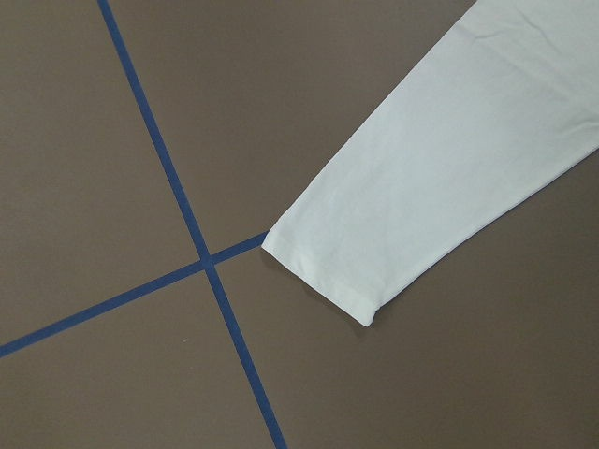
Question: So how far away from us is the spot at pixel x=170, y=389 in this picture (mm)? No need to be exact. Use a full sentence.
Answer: Relative to the camera, the spot at pixel x=170, y=389 sits at a depth of 406mm.

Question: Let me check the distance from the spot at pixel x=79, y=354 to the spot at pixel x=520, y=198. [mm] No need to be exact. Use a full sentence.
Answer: The segment joining the spot at pixel x=79, y=354 and the spot at pixel x=520, y=198 has a length of 445mm.

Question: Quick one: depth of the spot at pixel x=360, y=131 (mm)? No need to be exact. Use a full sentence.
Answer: The distance from the camera to the spot at pixel x=360, y=131 is 429mm.

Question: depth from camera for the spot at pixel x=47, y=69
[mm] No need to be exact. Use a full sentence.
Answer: The spot at pixel x=47, y=69 sits 449mm from the camera.

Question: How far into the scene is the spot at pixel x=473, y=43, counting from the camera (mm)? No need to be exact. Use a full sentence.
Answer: The camera depth at the spot at pixel x=473, y=43 is 435mm.

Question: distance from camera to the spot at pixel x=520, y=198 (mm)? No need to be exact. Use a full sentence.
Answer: Judging by eye, the spot at pixel x=520, y=198 is 414mm from the camera.

